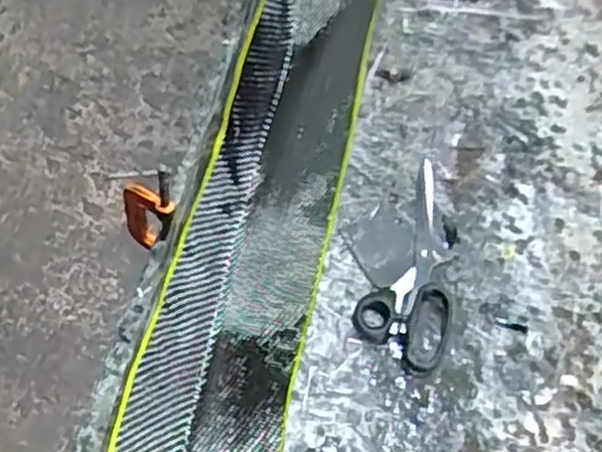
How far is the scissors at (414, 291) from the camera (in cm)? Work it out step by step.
Edges: (424, 159), (411, 374)
Physical size across the view ≈ 20.2 cm
Size in the image = sqrt((424 - 411)^2 + (374 - 159)^2) = 215 px
Focal length ≈ 740 px
Distance from the camera = focal length * physical size / size in the image = 740 * 20.2 / 215 = 69.5 cm
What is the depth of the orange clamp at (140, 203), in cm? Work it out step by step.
Edges: (147, 169), (147, 249)
Physical size across the view ≈ 7.7 cm
Size in the image = 249 - 169 = 80 px
Distance from the camera = focal length * physical size / size in the image = 740 * 7.7 / 80 = 71.2 cm
